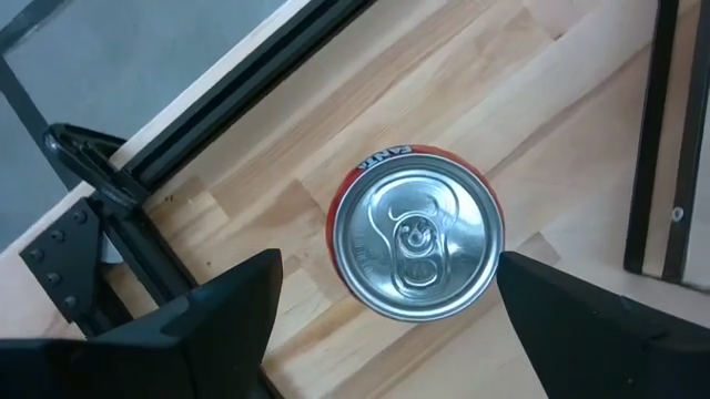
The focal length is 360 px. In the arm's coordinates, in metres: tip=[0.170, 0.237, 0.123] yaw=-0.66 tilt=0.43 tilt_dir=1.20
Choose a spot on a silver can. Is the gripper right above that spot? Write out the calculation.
Silver can: at (415, 233)
Where the gripper would land: (392, 263)
Gap right in the picture: about 0.008 m
Gap up in the picture: about 0.010 m
Picture right, in the arm's axes = (cos(yaw), sin(yaw)) = (cos(-0.66), sin(-0.66)) = (0.790, -0.613)
Picture up, in the arm's axes = (-sin(yaw), cos(yaw)) = (0.613, 0.790)
Move = gap right * picture right + gap up * picture up = 0.008 * (0.790, -0.613) + 0.010 * (0.613, 0.790) = (0.012, 0.003) m
Goal = tip + move = (0.170, 0.237) + (0.012, 0.003) = (0.182, 0.240) m
Length of the move = sqrt(0.012^2 + 0.003^2) = 0.012 m
Lined up (within 0.02 m)? 0.012 < 0.02, so yes
